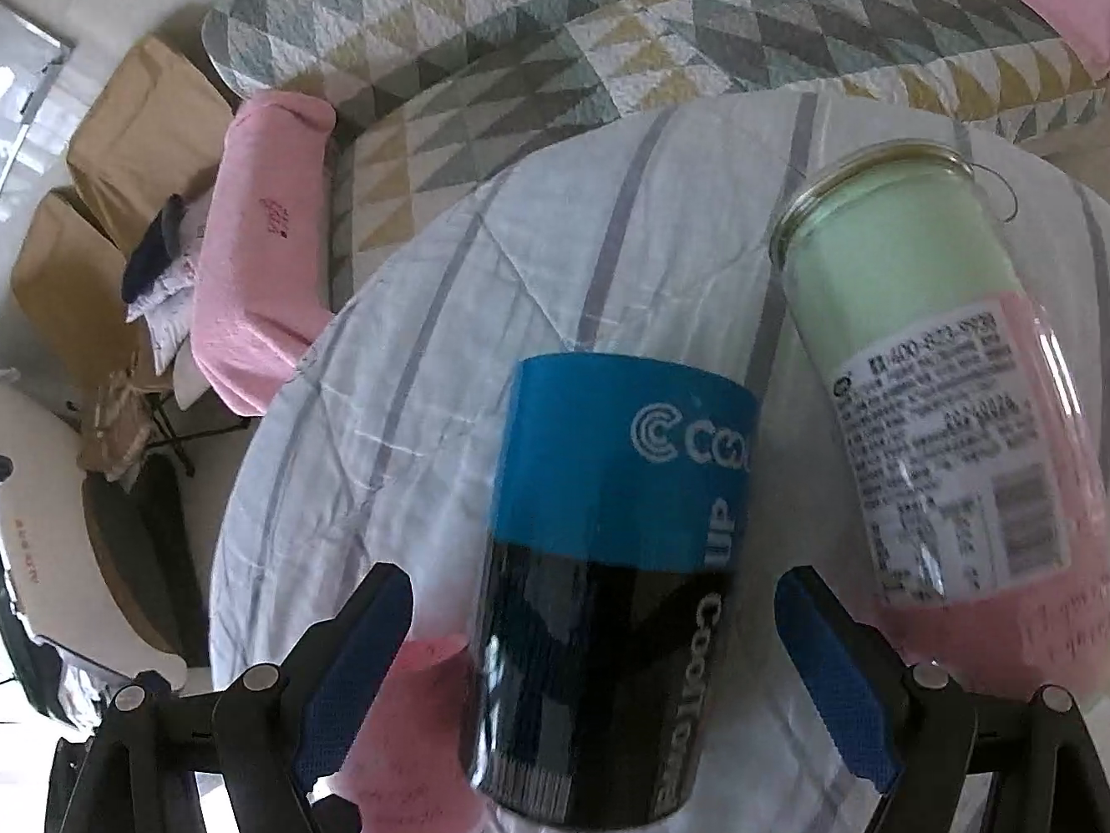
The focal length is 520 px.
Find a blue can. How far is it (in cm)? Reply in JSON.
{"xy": [620, 505], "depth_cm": 9.8}
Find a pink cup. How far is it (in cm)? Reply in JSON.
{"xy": [401, 774], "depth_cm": 11.2}
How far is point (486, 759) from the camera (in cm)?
9.9
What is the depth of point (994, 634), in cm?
6.8
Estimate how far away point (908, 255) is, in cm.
8.4
